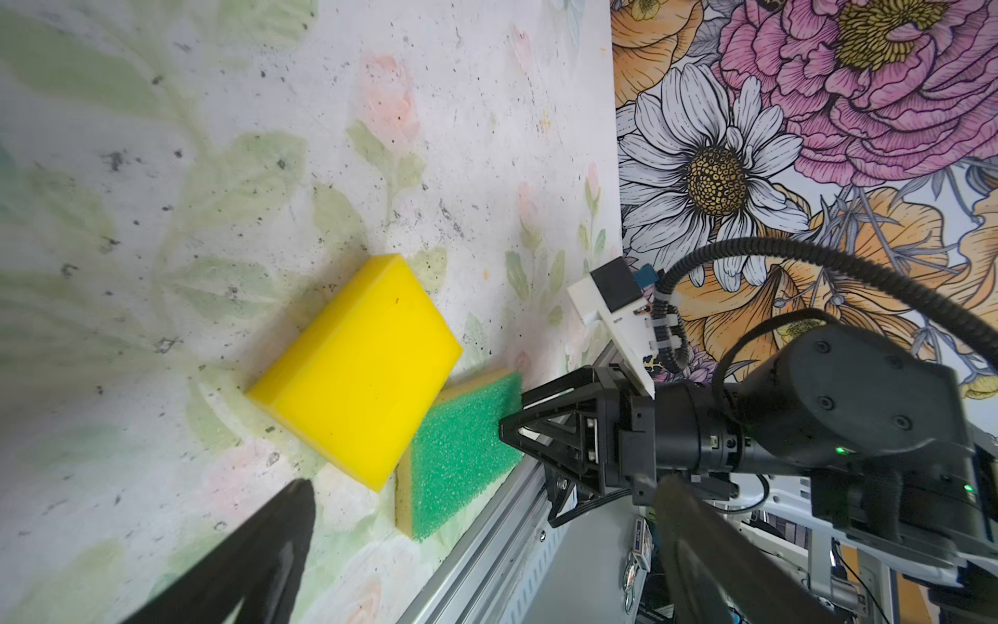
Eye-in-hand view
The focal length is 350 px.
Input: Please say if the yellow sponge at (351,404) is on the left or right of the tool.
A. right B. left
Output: B.
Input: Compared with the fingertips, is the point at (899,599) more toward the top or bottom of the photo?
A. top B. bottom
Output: B.
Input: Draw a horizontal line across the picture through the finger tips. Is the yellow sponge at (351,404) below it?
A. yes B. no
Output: B.
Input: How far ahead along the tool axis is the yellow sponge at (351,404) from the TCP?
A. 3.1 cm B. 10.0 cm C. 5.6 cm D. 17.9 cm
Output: C.
